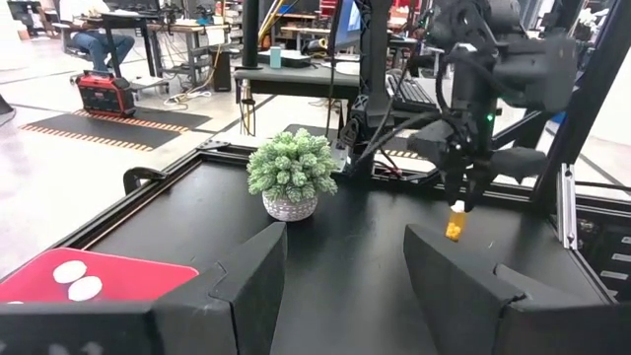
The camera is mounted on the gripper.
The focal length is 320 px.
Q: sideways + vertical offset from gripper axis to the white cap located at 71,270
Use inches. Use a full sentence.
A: The in-plane displacement from the gripper axis to the white cap located at 71,270 amounts to 11.5 in to the left and 6.5 in down.
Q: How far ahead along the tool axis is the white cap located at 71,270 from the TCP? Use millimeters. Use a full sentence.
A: The white cap located at 71,270 lies ahead of the gripper tips, along the gripper axis, by 206 mm.
